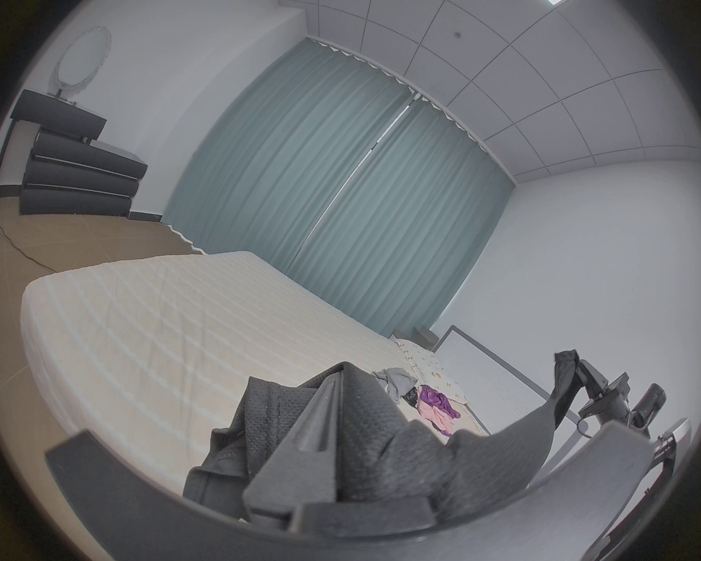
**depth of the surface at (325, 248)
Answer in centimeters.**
Depth: 180.1 cm.

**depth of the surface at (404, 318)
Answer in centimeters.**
Depth: 203.5 cm.

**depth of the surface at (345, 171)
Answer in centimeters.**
Depth: 167.2 cm.

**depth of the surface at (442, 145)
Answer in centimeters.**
Depth: 169.8 cm.

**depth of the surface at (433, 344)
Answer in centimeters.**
Depth: 181.7 cm.

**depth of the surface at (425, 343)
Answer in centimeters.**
Depth: 187.8 cm.

